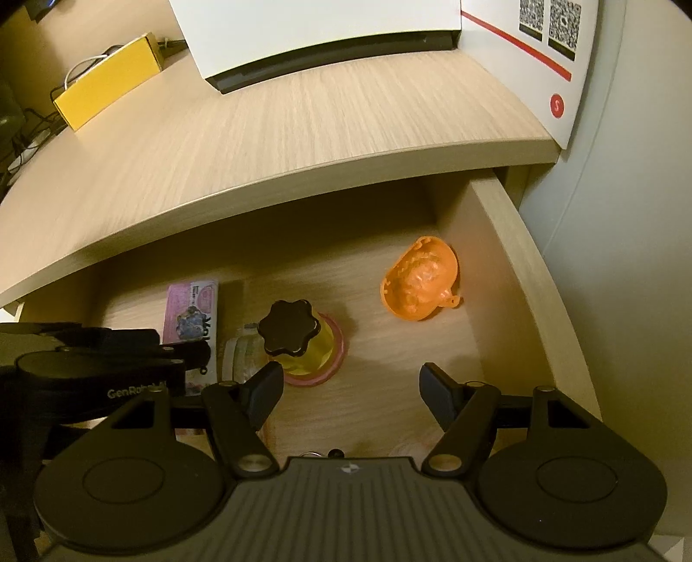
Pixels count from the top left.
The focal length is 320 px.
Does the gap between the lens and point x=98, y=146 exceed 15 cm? yes
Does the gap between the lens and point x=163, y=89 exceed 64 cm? no
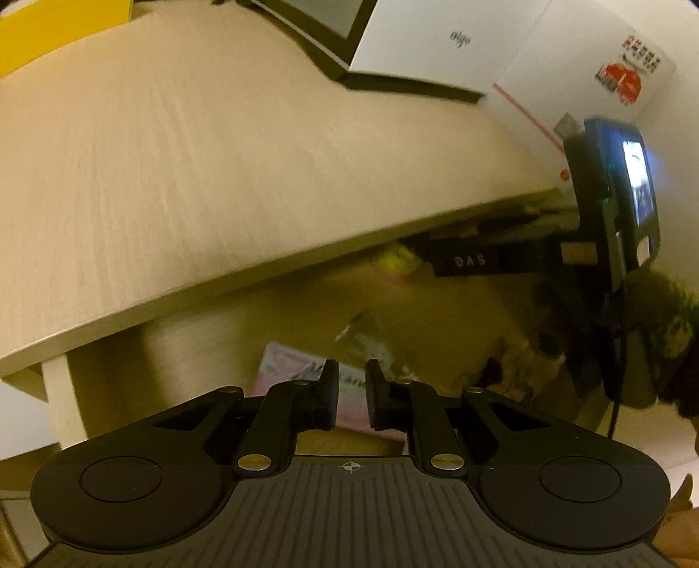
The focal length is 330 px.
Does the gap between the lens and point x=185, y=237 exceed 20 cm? no
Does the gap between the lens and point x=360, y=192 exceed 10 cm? yes
